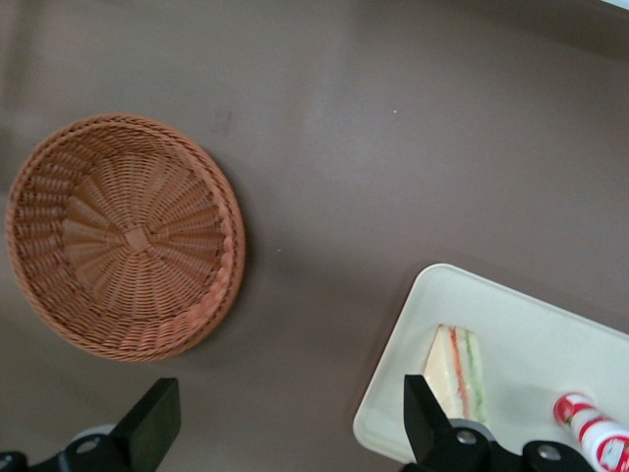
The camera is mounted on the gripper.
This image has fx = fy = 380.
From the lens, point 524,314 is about 47.4 centimeters away.
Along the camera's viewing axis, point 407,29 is 45.0 centimeters out.
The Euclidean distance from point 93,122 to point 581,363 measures 65.7 centimeters.
